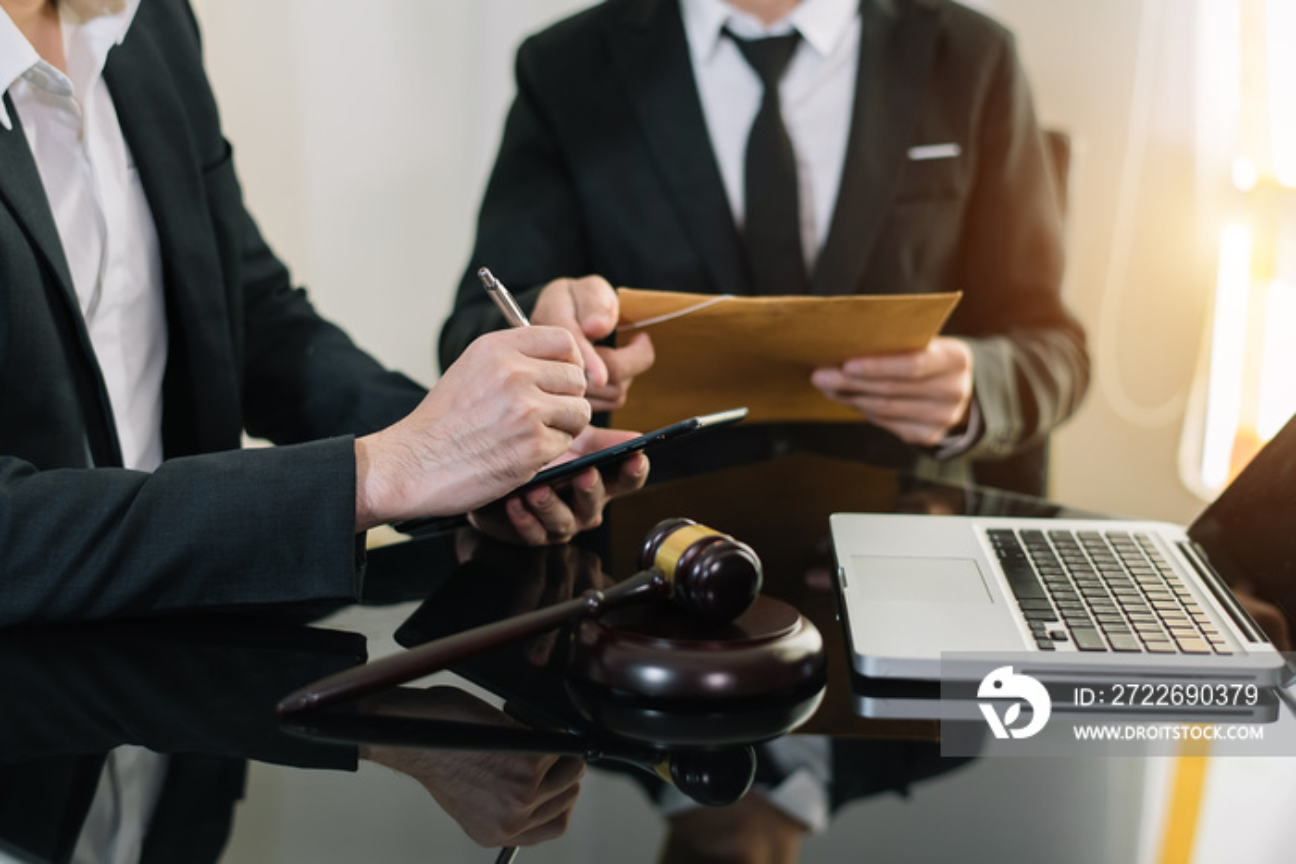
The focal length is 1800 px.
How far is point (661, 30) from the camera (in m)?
1.59
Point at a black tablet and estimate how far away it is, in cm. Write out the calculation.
Pixel: (589, 463)
Opposite edges: (397, 530), (745, 411)
Apparent size = sqrt((745 - 397)^2 + (530 - 411)^2) = 368 px
Actual size: about 19.7 cm
Depth = focal length * actual size / apparent size = 1800 * 19.7 / 368 = 96.4 cm
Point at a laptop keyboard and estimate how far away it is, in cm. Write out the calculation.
Pixel: (1102, 592)
Opposite edges: (991, 544), (1230, 652)
Apparent size = sqrt((1230 - 991)^2 + (652 - 544)^2) = 262 px
Actual size: about 13.2 cm
Depth = focal length * actual size / apparent size = 1800 * 13.2 / 262 = 90.7 cm
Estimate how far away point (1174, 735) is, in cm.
81.4
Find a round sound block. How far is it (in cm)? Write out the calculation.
Pixel: (693, 716)
Opposite edges: (573, 703), (813, 715)
Apparent size = sqrt((813 - 573)^2 + (715 - 703)^2) = 240 px
Actual size: about 10.7 cm
Depth = focal length * actual size / apparent size = 1800 * 10.7 / 240 = 80.2 cm
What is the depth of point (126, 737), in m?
0.81
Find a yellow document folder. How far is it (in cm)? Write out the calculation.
Pixel: (761, 348)
Opposite edges: (635, 378), (943, 322)
Apparent size = sqrt((943 - 635)^2 + (378 - 322)^2) = 313 px
Actual size: about 20.5 cm
Depth = focal length * actual size / apparent size = 1800 * 20.5 / 313 = 117.9 cm
